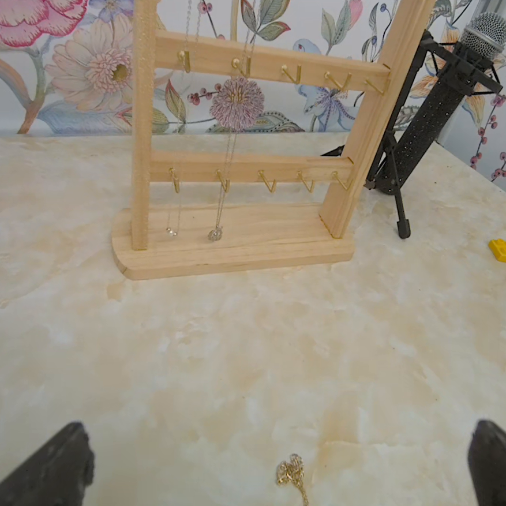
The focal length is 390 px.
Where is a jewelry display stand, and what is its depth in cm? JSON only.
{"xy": [289, 232], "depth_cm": 41.7}
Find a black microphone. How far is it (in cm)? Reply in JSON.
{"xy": [481, 42], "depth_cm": 44.8}
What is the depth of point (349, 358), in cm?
32.7
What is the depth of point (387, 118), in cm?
36.1
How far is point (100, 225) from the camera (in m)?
0.378
